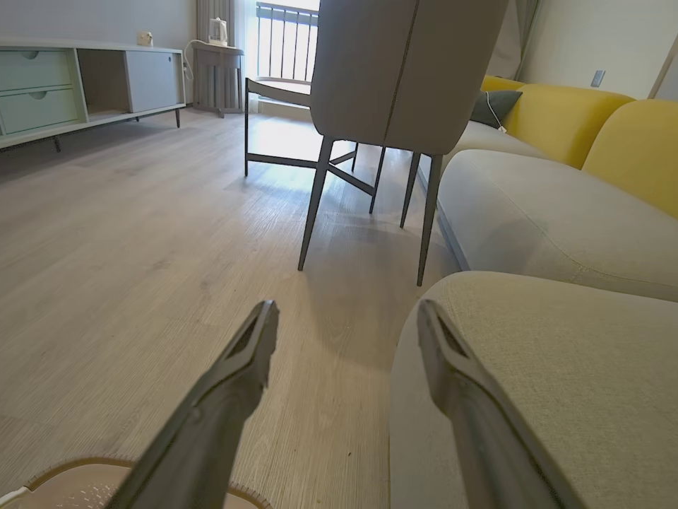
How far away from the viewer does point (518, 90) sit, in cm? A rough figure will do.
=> 206
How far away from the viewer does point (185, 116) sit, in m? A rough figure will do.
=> 2.91
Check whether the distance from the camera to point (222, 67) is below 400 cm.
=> Yes.
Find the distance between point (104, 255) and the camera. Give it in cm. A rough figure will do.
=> 103
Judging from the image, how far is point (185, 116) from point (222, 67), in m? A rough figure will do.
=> 0.58
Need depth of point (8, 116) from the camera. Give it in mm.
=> 1321
